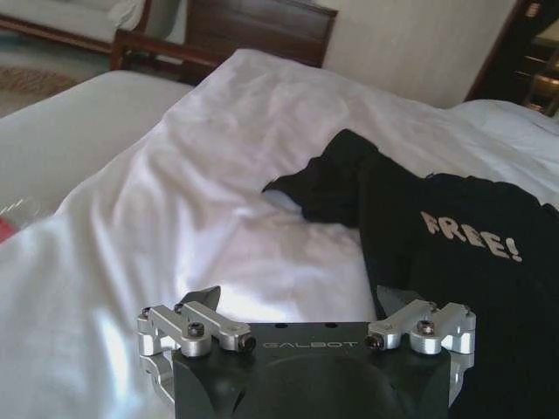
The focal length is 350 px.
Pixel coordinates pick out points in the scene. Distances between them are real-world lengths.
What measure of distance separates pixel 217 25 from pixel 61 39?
1.14 meters

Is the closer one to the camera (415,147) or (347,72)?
(415,147)

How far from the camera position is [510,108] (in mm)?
1411

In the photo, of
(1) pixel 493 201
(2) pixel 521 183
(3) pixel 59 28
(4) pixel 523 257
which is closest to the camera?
(4) pixel 523 257

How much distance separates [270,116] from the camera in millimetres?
778

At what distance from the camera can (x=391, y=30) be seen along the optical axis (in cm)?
310.8

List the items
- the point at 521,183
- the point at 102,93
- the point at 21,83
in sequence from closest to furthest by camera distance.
the point at 521,183 → the point at 102,93 → the point at 21,83

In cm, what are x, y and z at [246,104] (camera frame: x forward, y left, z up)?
(82.2, 8.3, 26.4)

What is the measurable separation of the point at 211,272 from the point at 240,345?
22.4 centimetres

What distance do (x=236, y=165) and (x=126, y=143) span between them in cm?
51.7

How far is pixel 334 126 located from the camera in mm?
806

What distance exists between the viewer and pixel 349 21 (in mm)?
3074

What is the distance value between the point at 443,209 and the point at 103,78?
1291 millimetres

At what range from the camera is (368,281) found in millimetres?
361

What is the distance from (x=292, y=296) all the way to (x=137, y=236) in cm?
16.3

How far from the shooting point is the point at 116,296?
0.913 ft

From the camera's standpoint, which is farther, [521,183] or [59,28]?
[59,28]

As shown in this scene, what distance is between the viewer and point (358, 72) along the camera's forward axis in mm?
3294

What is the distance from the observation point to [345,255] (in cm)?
38.8

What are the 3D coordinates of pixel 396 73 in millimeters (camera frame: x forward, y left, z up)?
(3296, -1104, 1359)

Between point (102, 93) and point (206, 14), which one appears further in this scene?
point (206, 14)

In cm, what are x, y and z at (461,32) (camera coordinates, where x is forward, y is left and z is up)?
(310.6, -164.1, 166.0)

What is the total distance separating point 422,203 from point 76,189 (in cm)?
49.7
